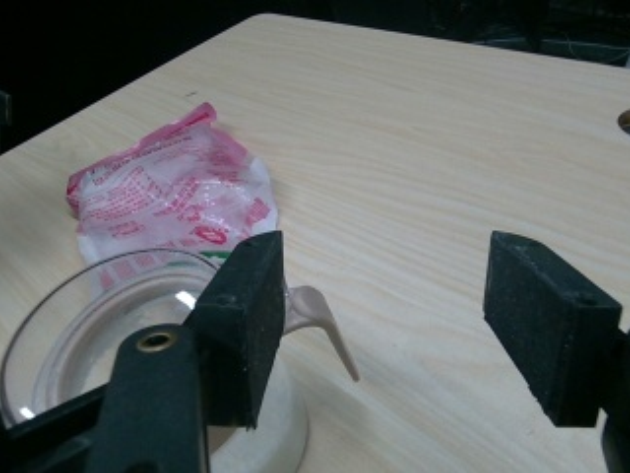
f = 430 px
1. Is the cup located at (81,334) less than 300 mm away from where the picture was taken? (yes/no)
yes
2. Locate the bag with one point.
(170,194)
